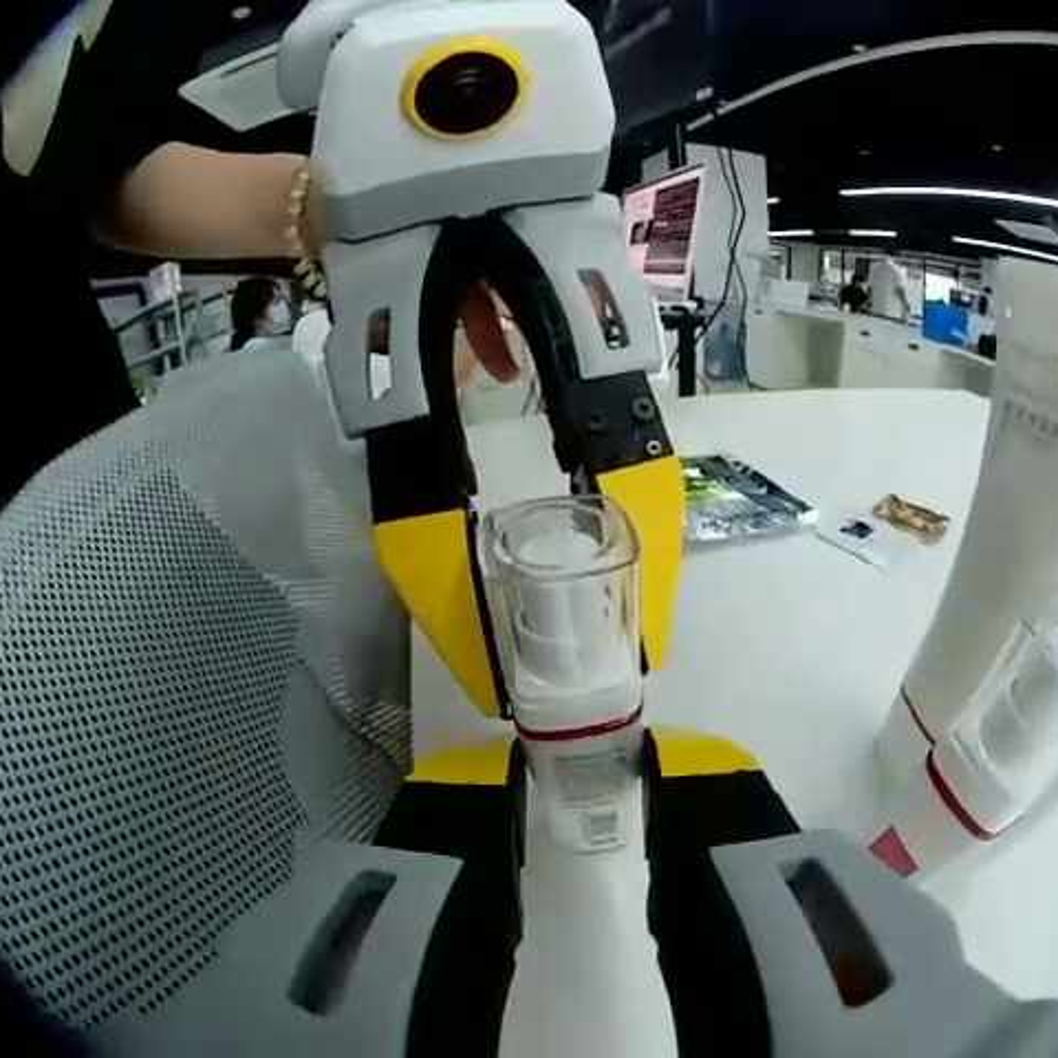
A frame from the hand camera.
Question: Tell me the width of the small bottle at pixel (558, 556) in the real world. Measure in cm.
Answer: About 2.7 cm

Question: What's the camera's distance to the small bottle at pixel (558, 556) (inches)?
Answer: About 3.2 in

